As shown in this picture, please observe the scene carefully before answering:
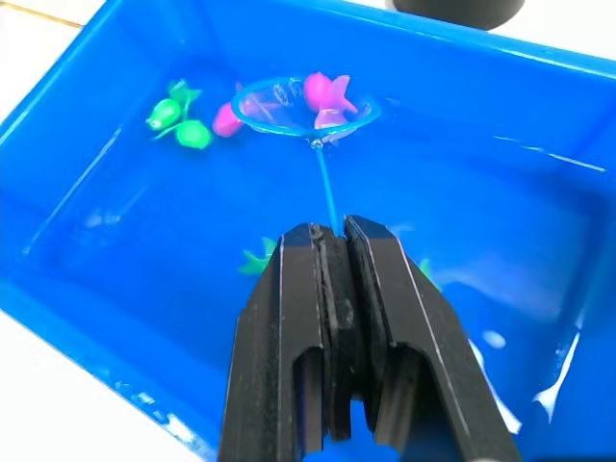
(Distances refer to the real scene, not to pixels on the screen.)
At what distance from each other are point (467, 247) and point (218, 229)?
0.123 m

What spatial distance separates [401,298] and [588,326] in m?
0.135

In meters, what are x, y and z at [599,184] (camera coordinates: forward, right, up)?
(0.174, 0.135, 0.020)

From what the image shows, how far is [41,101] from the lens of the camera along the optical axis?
0.597ft

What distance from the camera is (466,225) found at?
179 millimetres

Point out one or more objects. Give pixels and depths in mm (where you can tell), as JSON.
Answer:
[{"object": "net", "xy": [305, 108]}, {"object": "pink fish", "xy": [325, 91], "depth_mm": 193}]

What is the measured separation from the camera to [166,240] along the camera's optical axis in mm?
203

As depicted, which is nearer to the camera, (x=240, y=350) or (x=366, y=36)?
(x=240, y=350)

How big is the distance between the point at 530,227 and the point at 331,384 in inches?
6.04

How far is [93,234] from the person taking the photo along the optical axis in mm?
211

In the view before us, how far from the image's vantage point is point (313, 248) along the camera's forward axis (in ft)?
0.244

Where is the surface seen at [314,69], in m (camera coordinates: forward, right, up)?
(0.202, 0.003, 0.085)

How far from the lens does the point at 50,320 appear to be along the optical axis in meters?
0.140

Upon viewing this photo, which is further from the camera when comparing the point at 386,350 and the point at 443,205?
the point at 443,205

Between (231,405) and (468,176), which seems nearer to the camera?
(231,405)

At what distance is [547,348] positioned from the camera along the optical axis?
15.7cm

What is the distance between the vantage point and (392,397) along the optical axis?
0.200 ft

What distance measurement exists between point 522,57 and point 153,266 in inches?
7.70
